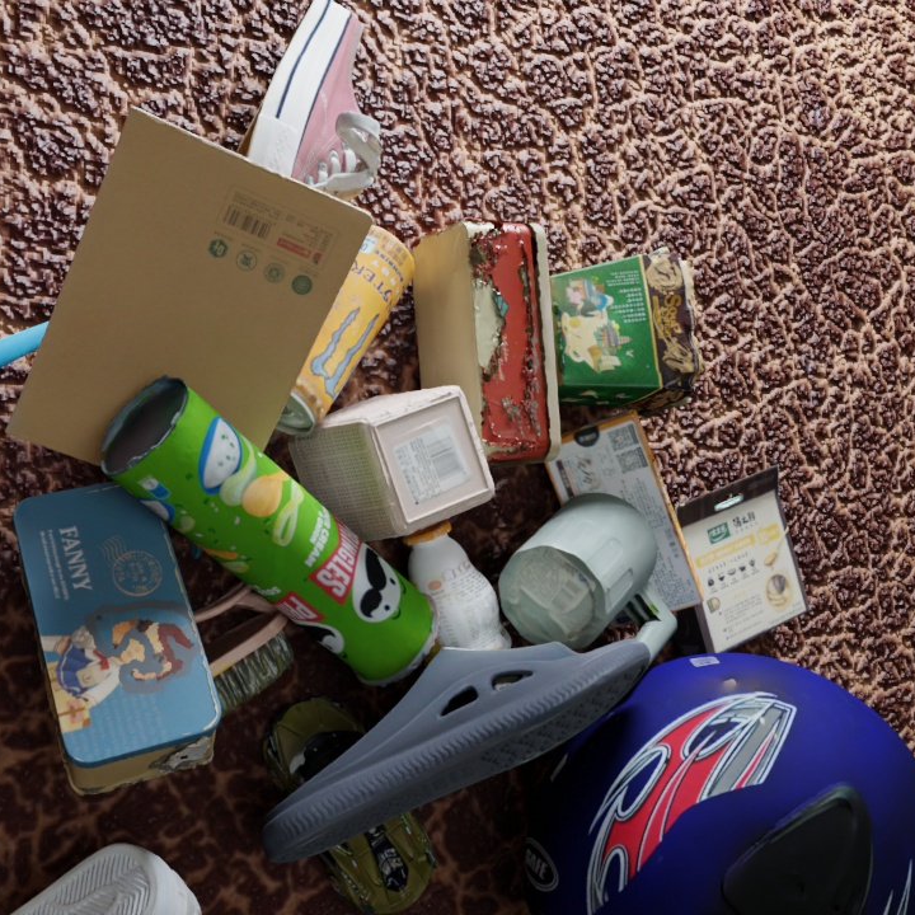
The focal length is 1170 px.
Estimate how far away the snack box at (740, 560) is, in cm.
92.7
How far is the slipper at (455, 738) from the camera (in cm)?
72.4
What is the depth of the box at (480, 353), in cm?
81.4
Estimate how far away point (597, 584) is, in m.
0.78
